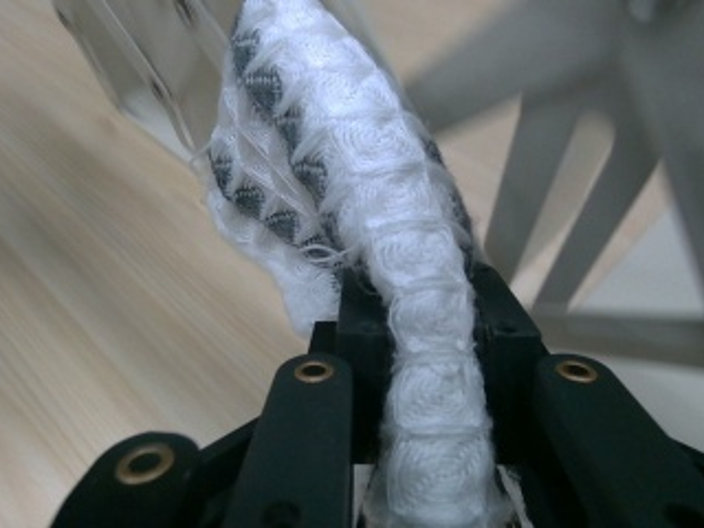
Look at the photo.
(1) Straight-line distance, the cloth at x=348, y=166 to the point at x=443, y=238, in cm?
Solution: 2.0 cm
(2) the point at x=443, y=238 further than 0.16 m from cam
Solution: no
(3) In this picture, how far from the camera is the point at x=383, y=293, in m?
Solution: 0.080 m
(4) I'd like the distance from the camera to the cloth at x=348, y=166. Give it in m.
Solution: 0.081 m
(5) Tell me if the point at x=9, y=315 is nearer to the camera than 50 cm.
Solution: yes
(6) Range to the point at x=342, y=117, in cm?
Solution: 8.3 cm
